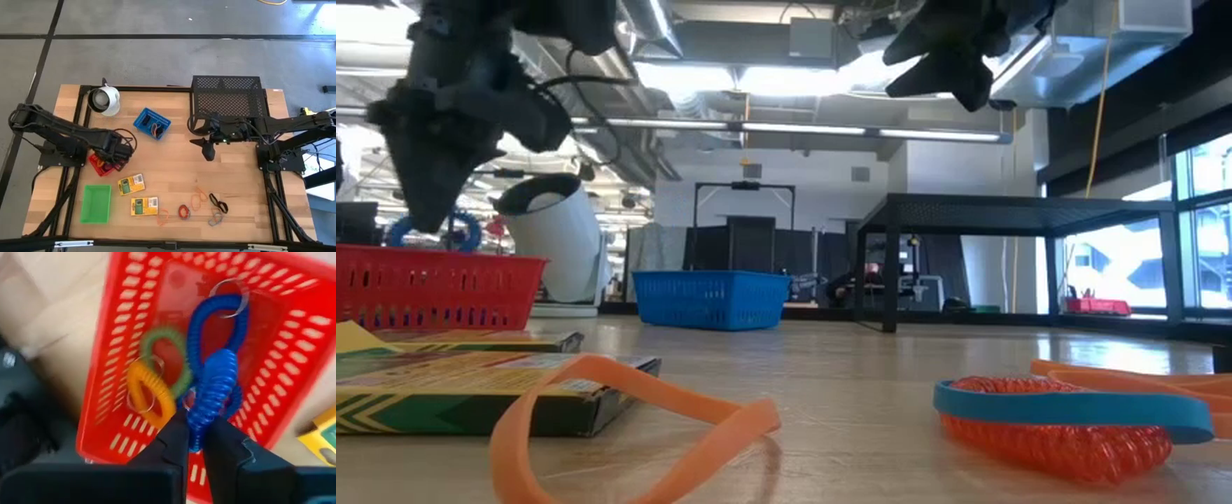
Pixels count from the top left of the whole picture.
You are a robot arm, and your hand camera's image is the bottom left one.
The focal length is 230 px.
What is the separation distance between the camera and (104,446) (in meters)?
0.164

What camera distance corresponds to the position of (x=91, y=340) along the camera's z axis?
187mm

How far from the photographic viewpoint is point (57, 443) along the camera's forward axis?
0.671ft

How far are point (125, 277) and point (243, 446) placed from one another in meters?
0.100

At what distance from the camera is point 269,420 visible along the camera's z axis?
0.133 metres

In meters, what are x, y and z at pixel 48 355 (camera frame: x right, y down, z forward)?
(-0.105, -0.020, 0.200)

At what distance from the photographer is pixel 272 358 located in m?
0.148

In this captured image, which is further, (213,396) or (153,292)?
(153,292)

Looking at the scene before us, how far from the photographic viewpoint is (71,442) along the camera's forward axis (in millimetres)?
203

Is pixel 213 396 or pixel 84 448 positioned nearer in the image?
pixel 213 396

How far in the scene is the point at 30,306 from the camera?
0.187 metres

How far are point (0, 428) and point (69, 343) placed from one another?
82mm

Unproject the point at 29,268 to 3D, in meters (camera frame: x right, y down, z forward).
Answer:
(-0.107, -0.085, 0.176)

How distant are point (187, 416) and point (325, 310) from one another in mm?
87

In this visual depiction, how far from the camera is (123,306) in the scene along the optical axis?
129 mm

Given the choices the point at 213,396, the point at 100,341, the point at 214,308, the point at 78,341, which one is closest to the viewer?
the point at 213,396

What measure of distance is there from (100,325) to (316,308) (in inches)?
4.50
